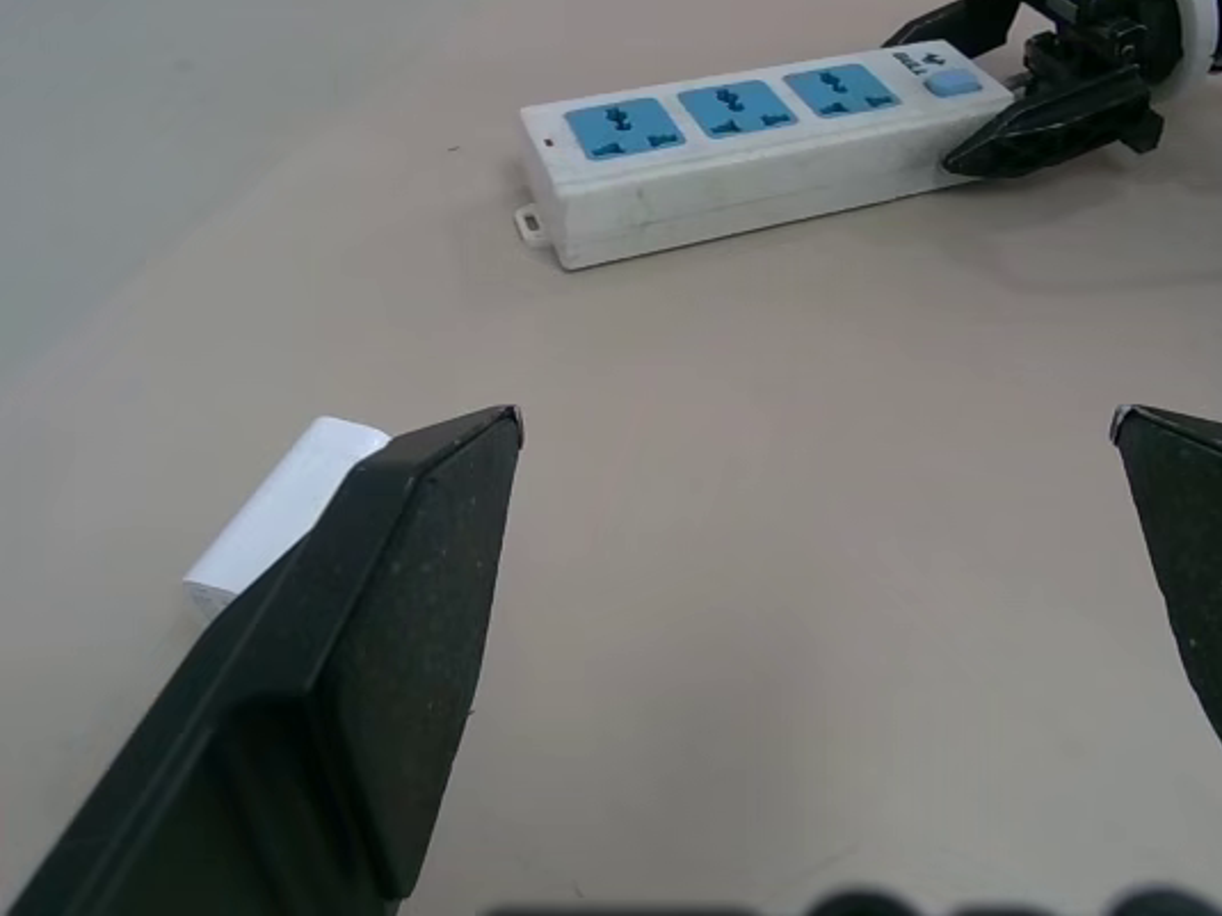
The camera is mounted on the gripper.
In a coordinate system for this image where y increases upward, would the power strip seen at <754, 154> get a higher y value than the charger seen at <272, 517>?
yes
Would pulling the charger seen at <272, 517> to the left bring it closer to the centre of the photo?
no
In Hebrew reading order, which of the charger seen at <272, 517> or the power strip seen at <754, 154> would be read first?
the power strip
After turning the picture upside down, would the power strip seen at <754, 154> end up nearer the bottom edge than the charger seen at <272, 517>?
yes
